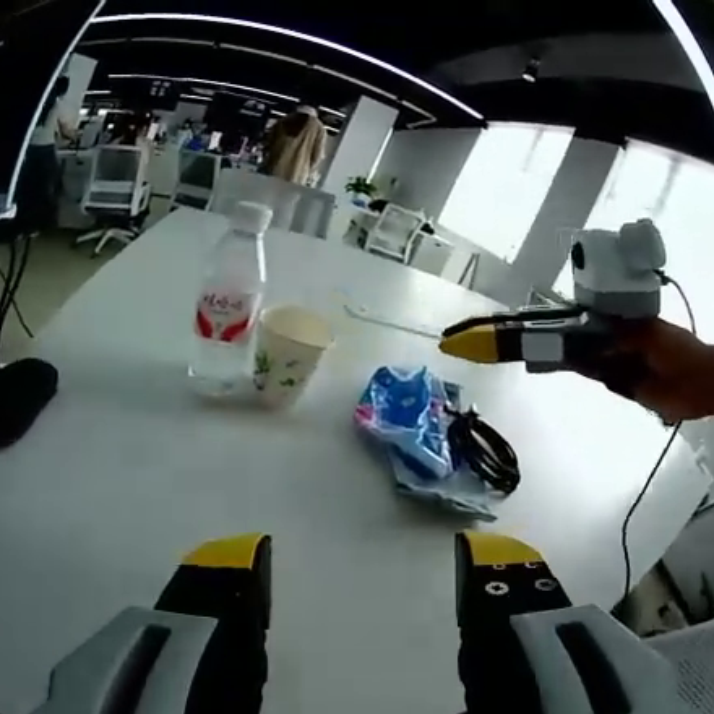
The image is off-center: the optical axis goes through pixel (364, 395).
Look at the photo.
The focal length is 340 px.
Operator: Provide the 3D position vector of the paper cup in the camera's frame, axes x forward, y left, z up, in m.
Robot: 0.283, 0.063, 0.030
